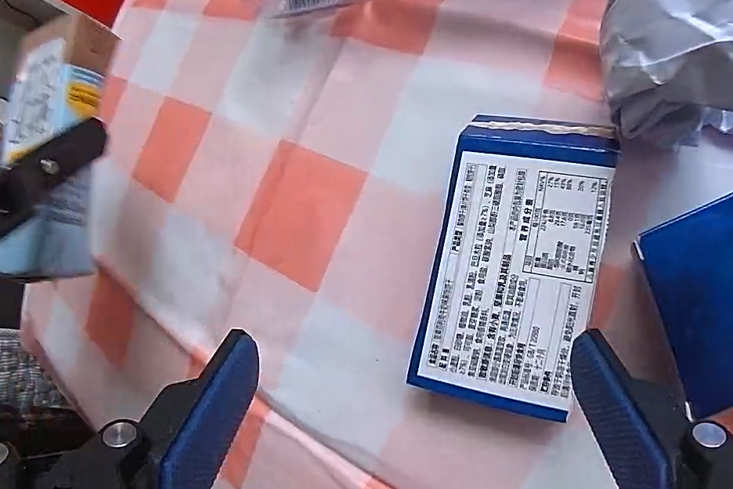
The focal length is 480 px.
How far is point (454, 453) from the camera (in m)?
0.17
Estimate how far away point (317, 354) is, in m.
0.20
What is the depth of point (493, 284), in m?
0.16
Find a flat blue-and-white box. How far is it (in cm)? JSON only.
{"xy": [513, 266], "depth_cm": 15.6}
